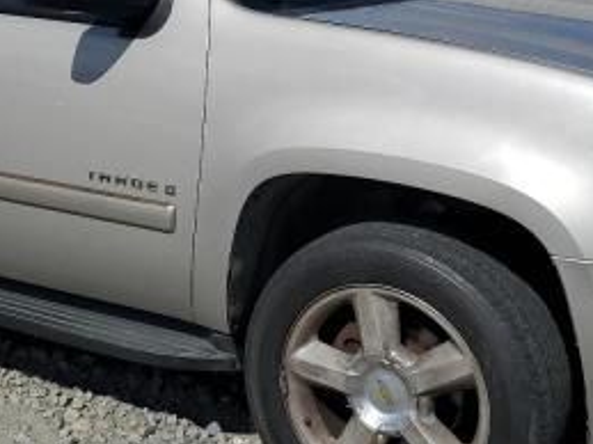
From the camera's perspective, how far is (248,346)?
331cm

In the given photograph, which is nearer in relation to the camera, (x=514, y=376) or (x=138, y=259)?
(x=514, y=376)

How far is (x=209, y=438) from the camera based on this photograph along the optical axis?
3.84m

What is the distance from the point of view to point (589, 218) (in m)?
2.73

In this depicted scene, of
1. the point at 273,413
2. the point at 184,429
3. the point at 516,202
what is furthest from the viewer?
the point at 184,429

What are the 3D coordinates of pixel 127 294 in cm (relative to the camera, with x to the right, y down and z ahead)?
(-49, 21, 350)

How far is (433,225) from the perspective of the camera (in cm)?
313

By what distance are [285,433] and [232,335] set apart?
32 cm

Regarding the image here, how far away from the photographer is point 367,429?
3.18 metres

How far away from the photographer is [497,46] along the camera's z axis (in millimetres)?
2975

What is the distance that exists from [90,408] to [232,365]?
32.5 inches

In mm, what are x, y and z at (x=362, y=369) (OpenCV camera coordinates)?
(166, 372, 3136)

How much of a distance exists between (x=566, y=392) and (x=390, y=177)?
0.65 metres

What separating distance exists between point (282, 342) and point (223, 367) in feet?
0.91

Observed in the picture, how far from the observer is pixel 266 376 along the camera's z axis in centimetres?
327

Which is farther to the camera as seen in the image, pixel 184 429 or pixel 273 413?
pixel 184 429

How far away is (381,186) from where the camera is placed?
3170mm

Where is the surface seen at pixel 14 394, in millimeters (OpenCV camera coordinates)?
(-954, 584, 4123)

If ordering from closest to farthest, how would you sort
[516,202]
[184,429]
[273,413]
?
[516,202], [273,413], [184,429]

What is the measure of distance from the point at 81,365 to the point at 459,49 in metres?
2.08

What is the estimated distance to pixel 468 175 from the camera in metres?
2.84

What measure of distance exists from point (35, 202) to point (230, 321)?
0.68m
